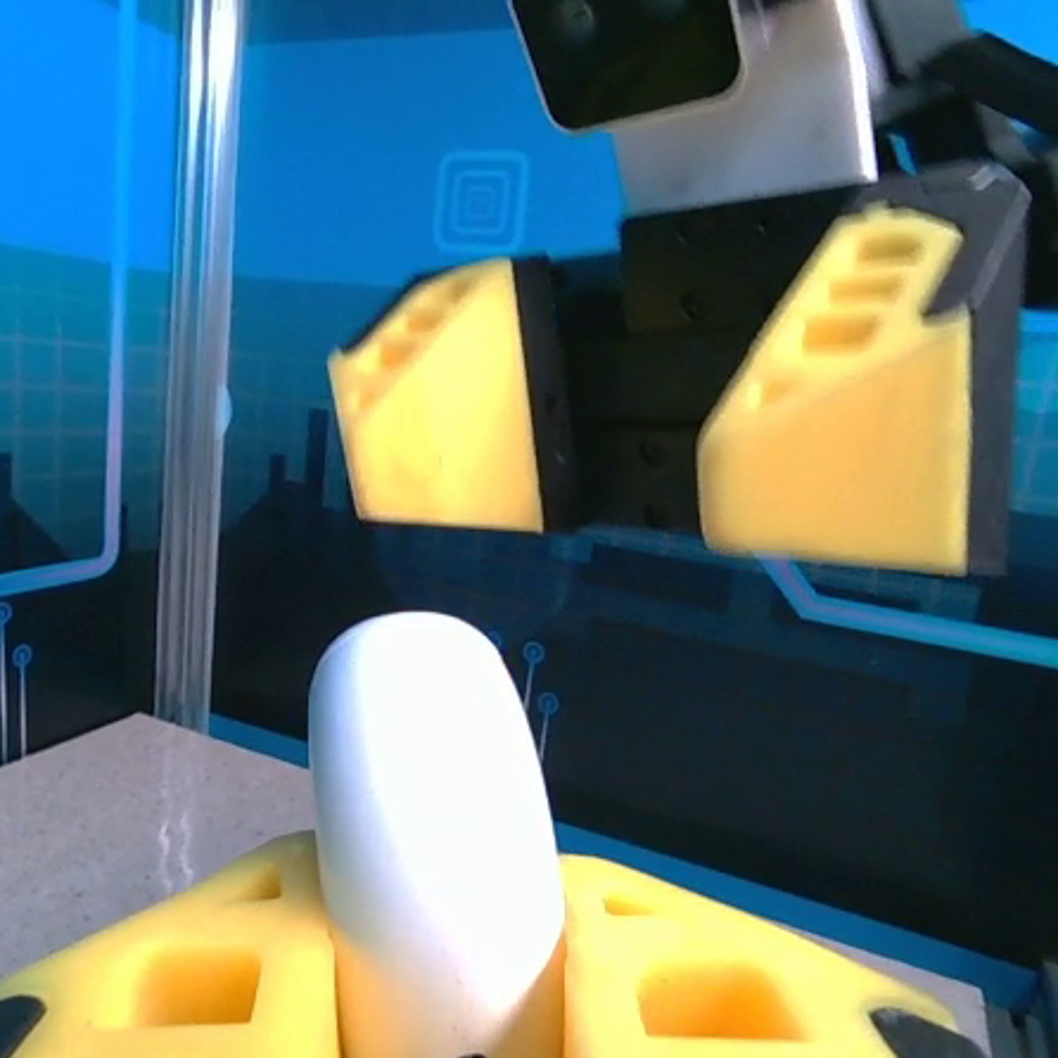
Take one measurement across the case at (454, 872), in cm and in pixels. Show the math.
Actual size: about 1.9 cm
Opposite edges: (321, 888), (559, 861)
Size in pixels = sqrt((559 - 321)^2 + (888 - 861)^2) = 240 px
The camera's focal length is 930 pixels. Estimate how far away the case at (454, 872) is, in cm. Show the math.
Depth = focal length * actual size / size in pixels = 930 * 1.9 / 240 = 7.4 cm
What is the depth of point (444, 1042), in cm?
6.8
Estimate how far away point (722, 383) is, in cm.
18.7
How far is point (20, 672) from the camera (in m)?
0.74
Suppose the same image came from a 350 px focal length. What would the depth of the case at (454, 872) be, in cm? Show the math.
Depth = focal length * actual size / size in pixels = 350 * 1.9 / 240 = 2.8 cm
